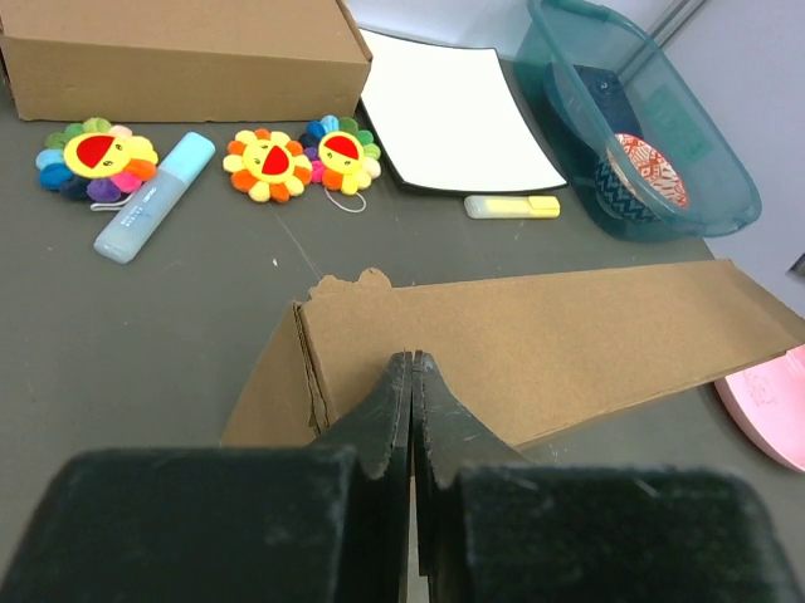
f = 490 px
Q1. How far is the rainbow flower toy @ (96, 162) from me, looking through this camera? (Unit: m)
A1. Roughly 0.320 meters.

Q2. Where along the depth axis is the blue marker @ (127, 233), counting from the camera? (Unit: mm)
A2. Looks like 312 millimeters.

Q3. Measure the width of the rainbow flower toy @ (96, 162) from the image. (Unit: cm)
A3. The rainbow flower toy @ (96, 162): about 6.8 centimeters.

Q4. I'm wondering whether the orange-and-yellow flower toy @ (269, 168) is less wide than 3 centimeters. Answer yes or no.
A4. no

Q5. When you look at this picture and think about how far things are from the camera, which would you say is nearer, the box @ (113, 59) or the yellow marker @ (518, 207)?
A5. I'd say the box.

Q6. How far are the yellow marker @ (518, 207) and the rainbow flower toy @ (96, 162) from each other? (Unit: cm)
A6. Around 36.3 centimeters, point to point.

